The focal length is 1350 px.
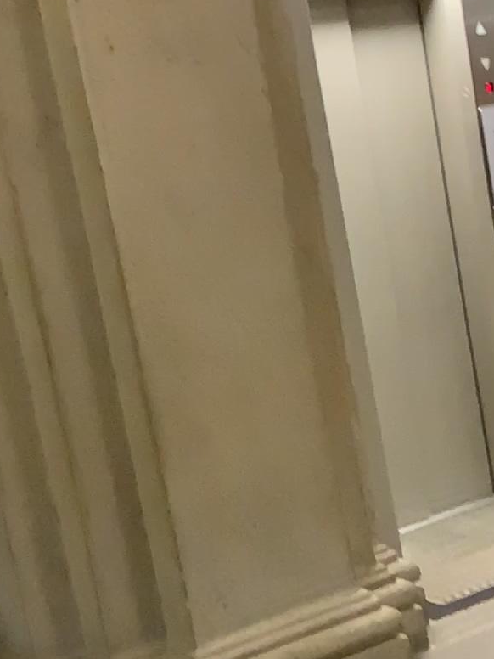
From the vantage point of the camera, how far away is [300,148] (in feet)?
13.0

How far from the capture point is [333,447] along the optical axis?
155 inches

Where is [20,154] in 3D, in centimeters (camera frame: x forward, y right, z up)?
(365, -60, 46)

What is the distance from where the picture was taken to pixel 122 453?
3715 mm

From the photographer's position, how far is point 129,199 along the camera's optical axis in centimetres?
358

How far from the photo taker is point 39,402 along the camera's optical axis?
372 cm

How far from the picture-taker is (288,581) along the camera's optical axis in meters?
3.84

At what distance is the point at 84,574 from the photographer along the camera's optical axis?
150 inches

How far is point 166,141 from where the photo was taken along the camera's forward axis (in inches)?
143

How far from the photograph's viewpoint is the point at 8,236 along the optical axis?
368 centimetres
